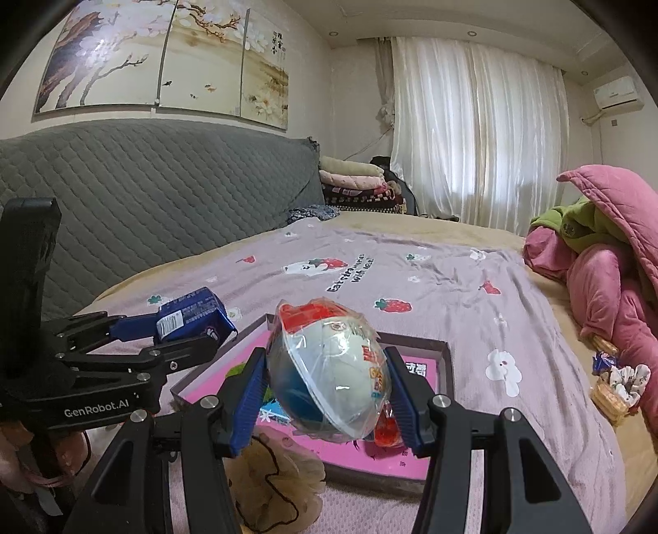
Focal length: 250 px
Tell me if the smooth egg-shaped toy at (329, 370) is wider than 3 cm.

yes

What's the distance to the smooth egg-shaped toy at (329, 370) from the camera position? (Unit: cm) Leave out the unit.

8.9

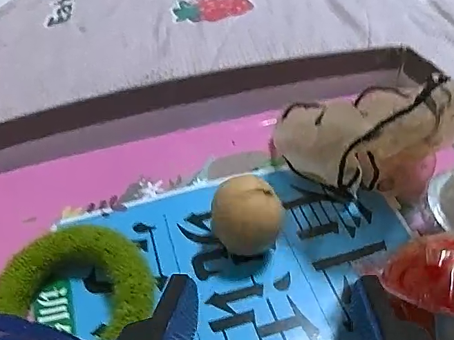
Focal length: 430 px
What's the distance to the tan ball at (247, 213) from the camera position? (Unit: cm) Leave out the unit.

16.9

